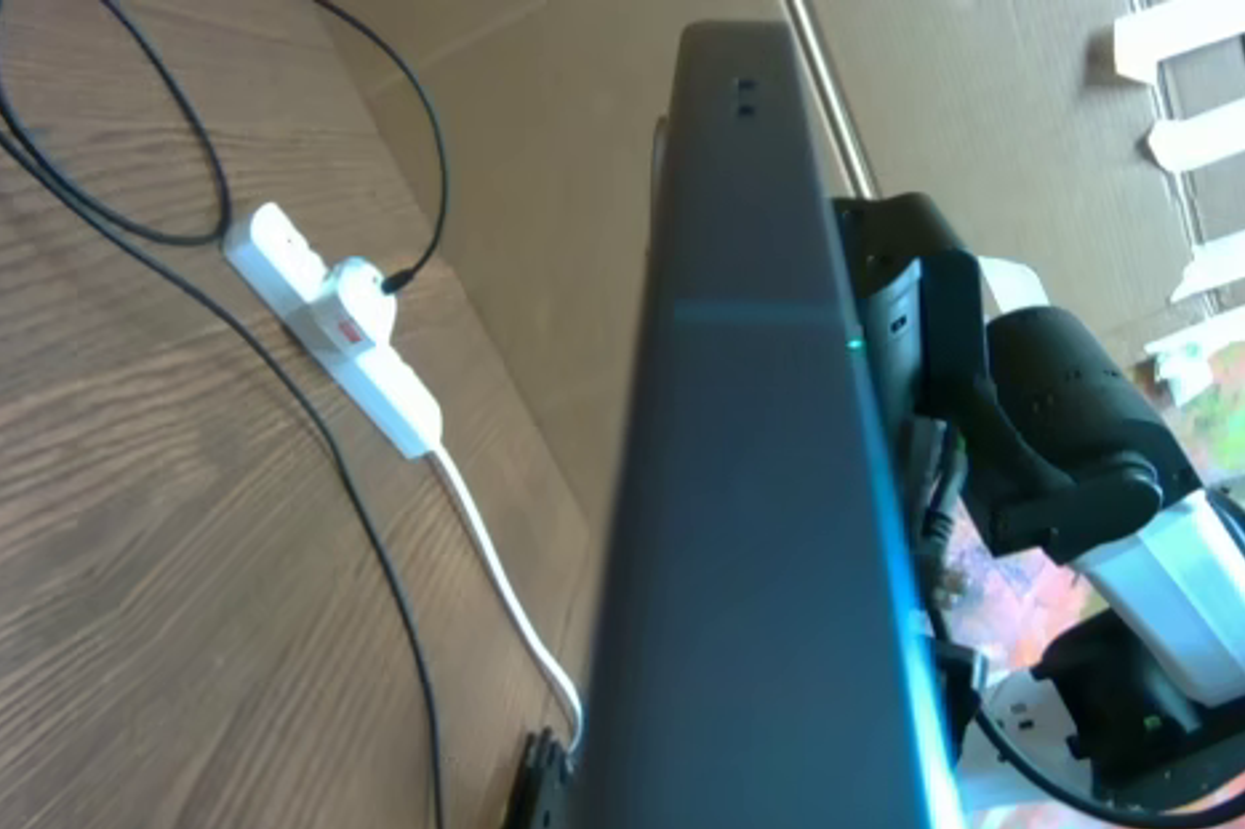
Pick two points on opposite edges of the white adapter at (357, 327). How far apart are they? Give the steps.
Actual size ≈ 20.3 cm
Edges: (254, 211), (441, 420)
Size in pixels = √((441 - 254)² + (420 - 211)²) = 280 px
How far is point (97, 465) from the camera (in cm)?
38.3
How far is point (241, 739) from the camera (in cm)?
40.1
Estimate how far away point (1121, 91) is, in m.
0.875
